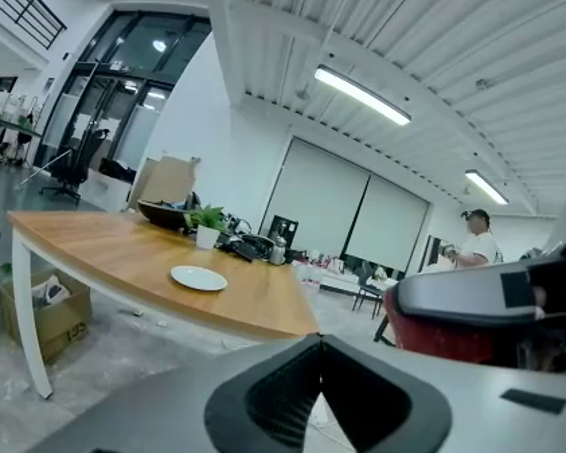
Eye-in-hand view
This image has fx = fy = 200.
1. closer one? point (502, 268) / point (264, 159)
Point (502, 268).
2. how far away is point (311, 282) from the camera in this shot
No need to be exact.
345 cm.
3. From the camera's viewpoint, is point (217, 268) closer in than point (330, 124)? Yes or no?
Yes.
